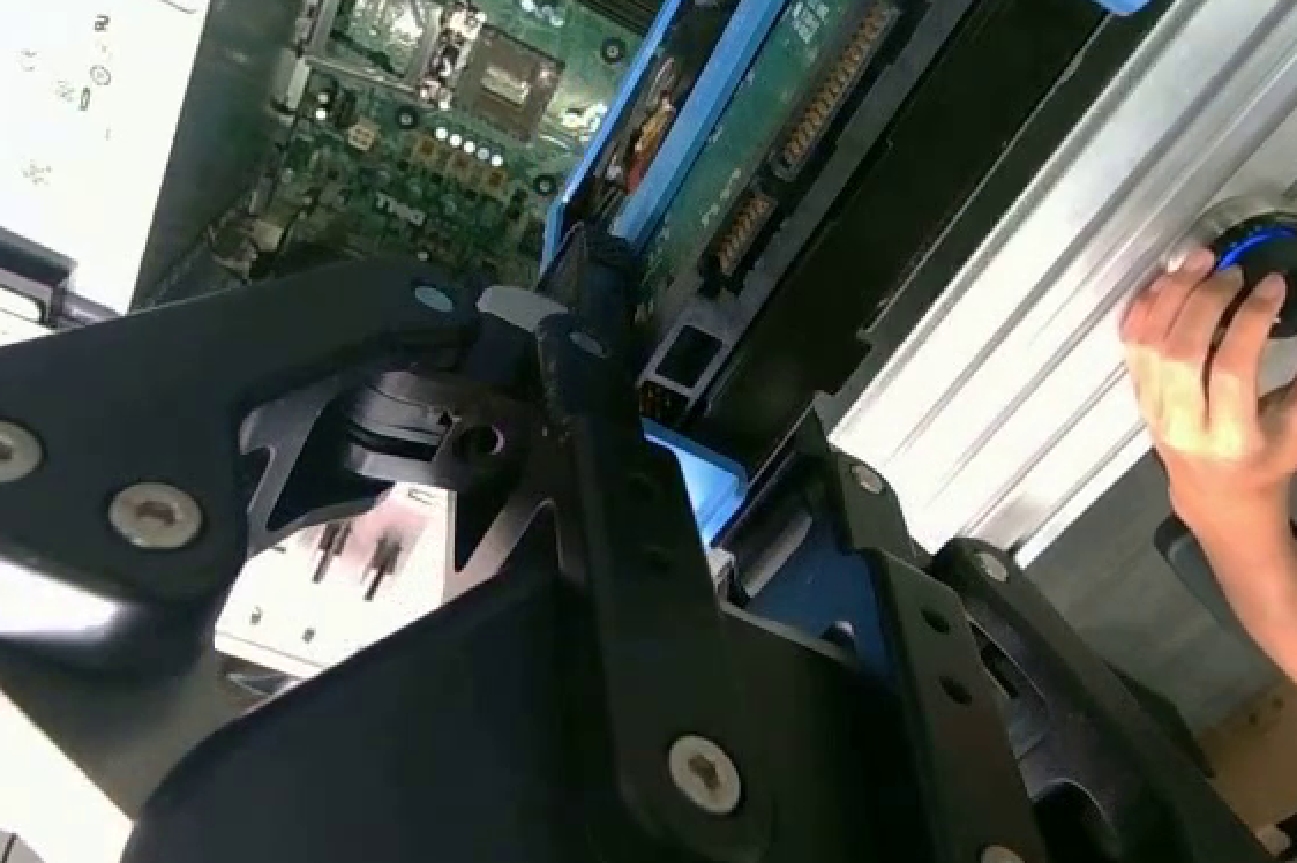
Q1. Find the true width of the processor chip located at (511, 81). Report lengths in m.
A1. Approximately 0.04 m

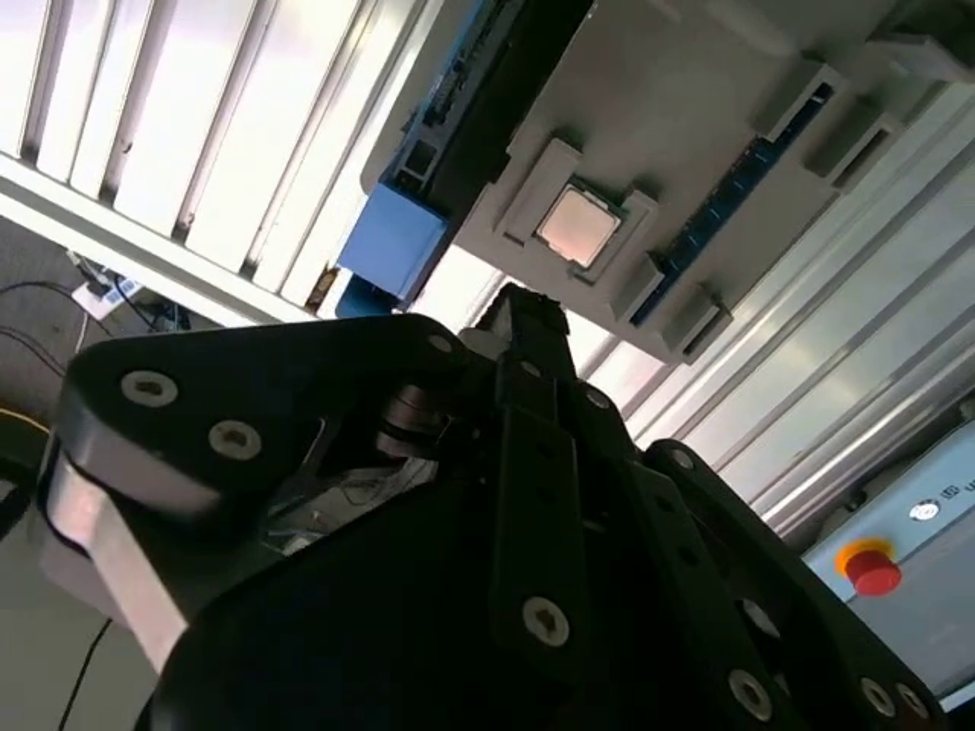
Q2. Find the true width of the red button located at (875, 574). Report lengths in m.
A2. Approximately 0.03 m

